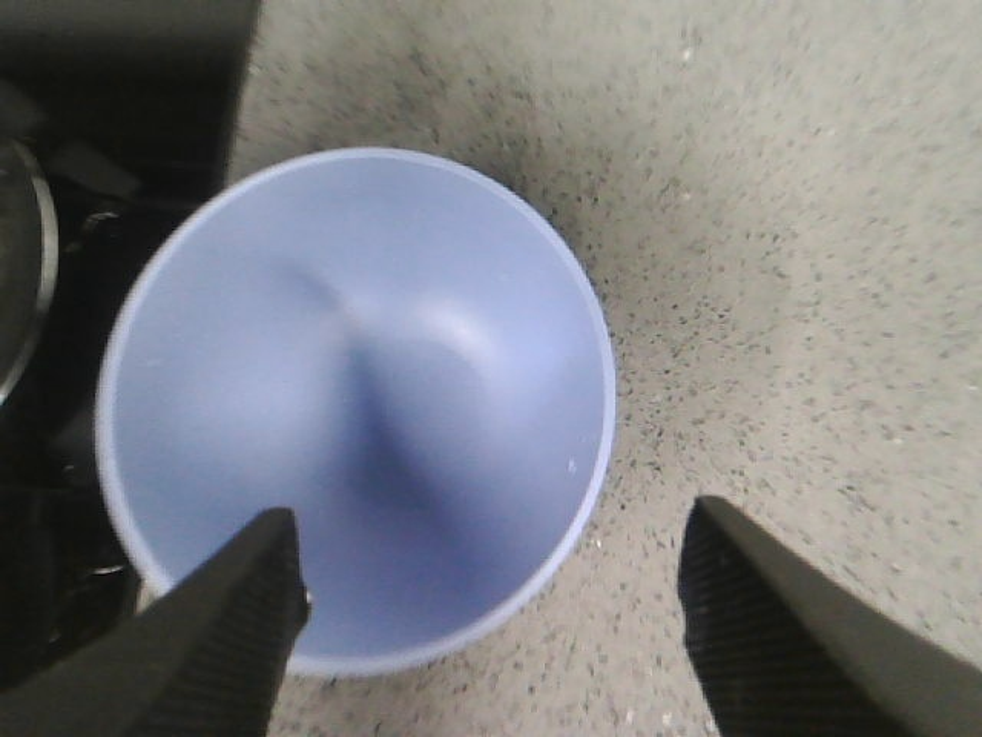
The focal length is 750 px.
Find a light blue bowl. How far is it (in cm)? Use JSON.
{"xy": [362, 346], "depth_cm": 27.8}
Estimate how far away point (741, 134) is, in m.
0.29
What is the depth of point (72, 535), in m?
0.29
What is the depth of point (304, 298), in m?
0.27
